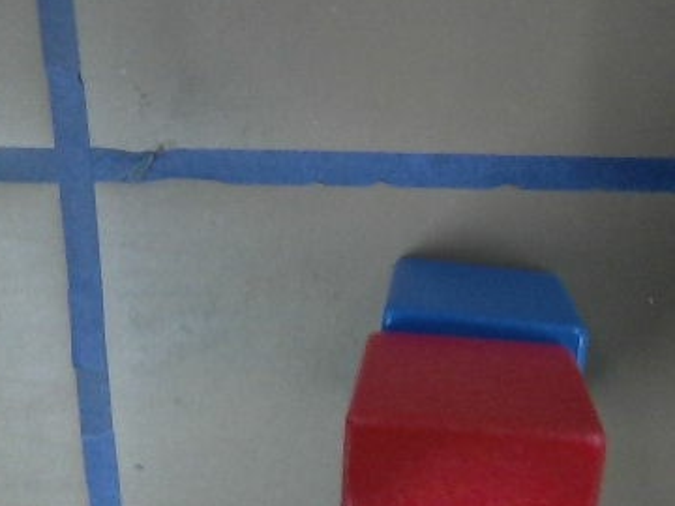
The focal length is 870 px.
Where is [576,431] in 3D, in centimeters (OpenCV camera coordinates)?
(4.5, 3.4, 16.2)

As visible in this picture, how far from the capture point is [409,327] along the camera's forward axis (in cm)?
20.8

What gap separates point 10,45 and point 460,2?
0.123 meters

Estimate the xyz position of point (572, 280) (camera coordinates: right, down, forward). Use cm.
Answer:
(6.8, 0.8, 24.9)

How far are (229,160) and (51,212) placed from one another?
0.054 metres

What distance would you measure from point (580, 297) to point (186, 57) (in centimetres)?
13.0

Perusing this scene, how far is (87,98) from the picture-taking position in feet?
0.824

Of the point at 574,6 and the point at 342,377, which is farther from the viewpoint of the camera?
the point at 342,377

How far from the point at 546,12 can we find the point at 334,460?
147mm

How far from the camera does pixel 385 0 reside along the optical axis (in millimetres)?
236

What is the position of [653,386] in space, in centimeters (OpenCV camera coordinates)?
(9.5, 4.0, 25.4)

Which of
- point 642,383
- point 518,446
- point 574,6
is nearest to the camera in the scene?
point 518,446

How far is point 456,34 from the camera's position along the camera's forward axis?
0.773ft

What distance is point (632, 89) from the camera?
23.4cm

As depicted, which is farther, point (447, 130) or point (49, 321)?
point (49, 321)

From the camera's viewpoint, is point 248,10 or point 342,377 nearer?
point 248,10

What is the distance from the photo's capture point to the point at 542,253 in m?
0.248

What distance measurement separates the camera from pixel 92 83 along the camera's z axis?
0.250 meters

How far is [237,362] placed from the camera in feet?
0.875

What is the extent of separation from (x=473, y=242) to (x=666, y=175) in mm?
57

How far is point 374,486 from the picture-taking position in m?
0.166

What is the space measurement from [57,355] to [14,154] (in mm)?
61

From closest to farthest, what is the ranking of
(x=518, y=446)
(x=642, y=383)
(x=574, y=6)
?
(x=518, y=446), (x=574, y=6), (x=642, y=383)
